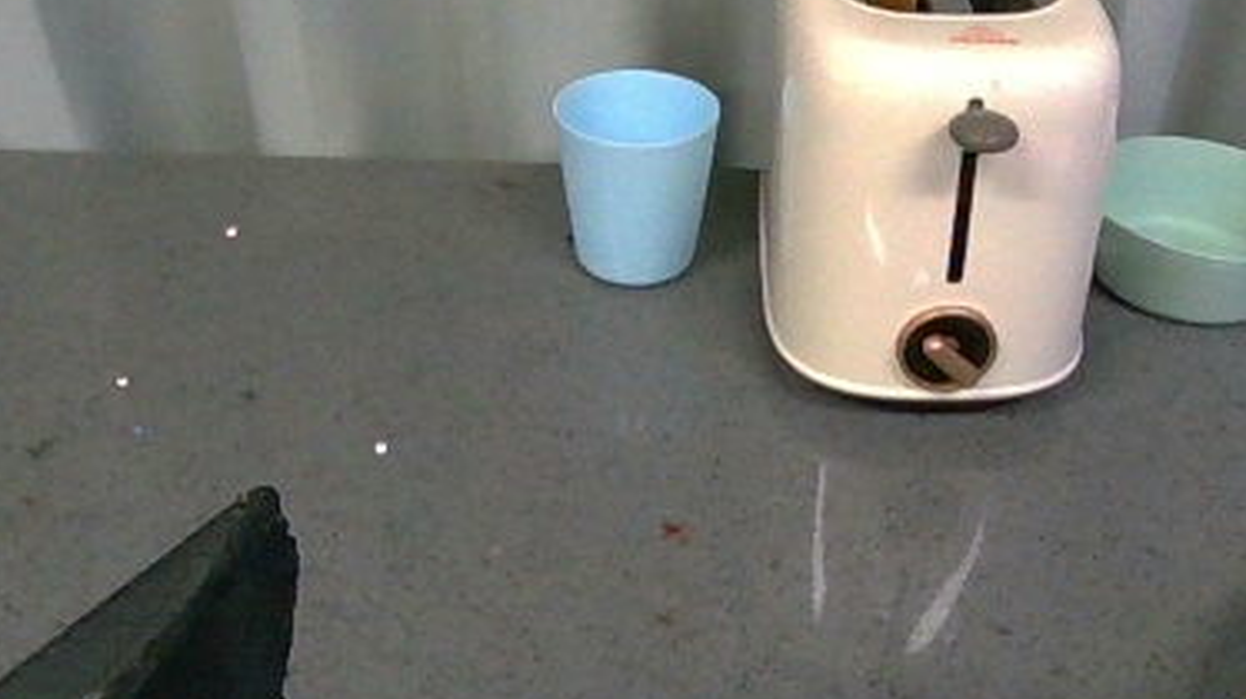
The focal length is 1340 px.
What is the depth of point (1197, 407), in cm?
57.3
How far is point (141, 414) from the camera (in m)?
0.546
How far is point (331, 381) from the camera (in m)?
0.570
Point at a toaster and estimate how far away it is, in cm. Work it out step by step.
Pixel: (944, 131)
Edges: (775, 134), (1107, 157)
Apparent size = sqrt((1107 - 775)^2 + (157 - 134)^2) = 333 px
True size ≈ 12.7 cm
Depth = focal length * true size / apparent size = 1340 * 12.7 / 333 = 51.1 cm
